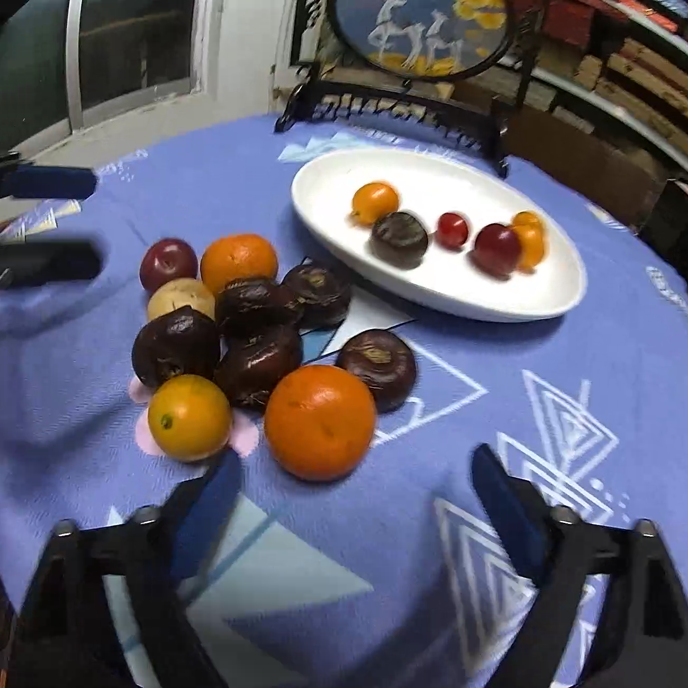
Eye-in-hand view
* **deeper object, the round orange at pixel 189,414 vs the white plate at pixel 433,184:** The white plate
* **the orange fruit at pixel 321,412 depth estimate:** 11.0 centimetres
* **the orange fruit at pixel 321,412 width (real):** 4.0 centimetres
